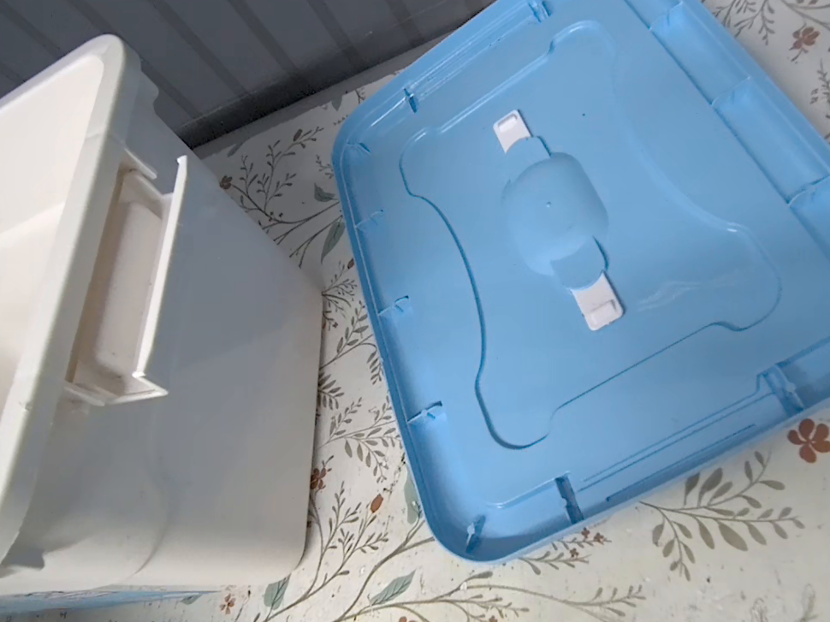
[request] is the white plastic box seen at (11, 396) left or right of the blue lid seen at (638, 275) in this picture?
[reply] left
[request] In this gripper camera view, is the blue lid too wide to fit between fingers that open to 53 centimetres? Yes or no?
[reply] No
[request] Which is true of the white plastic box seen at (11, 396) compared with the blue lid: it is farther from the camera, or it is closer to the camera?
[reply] closer
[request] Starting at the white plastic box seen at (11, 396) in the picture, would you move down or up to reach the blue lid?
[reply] up
